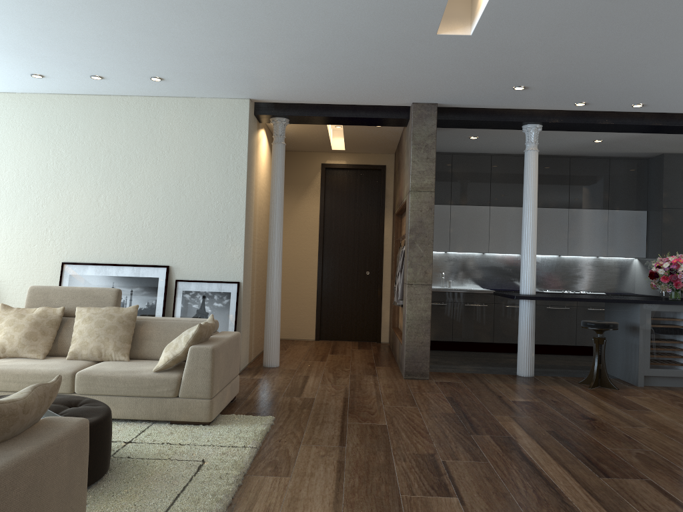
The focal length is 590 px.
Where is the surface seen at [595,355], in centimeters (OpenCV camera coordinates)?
(272, 107, 633)

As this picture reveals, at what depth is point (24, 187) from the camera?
652 centimetres

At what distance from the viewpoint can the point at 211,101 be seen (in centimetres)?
649

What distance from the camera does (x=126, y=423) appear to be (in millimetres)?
4247

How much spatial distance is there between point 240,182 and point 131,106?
148 centimetres

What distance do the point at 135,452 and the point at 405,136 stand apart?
493cm

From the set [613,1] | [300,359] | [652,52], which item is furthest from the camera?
[300,359]

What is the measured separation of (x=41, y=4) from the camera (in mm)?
4226

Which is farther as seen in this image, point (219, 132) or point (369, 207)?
point (369, 207)

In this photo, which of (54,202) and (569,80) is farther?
(54,202)

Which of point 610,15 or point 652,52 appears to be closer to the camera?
point 610,15

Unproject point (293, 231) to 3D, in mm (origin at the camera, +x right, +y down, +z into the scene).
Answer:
(-756, -386, 9376)

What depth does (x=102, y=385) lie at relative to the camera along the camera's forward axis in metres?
4.23

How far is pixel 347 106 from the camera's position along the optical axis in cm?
674

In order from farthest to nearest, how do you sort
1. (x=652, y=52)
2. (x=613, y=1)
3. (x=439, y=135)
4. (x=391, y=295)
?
(x=391, y=295) > (x=439, y=135) > (x=652, y=52) > (x=613, y=1)

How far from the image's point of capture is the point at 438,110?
672 centimetres

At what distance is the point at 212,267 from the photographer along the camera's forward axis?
254 inches

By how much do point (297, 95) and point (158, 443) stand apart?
391 centimetres

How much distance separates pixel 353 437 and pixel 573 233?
244 inches

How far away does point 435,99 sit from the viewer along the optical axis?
20.6 ft

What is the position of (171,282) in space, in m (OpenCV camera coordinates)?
(-1.86, 0.29, 6.46)

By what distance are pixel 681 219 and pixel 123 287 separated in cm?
767

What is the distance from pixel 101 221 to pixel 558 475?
5.21 metres
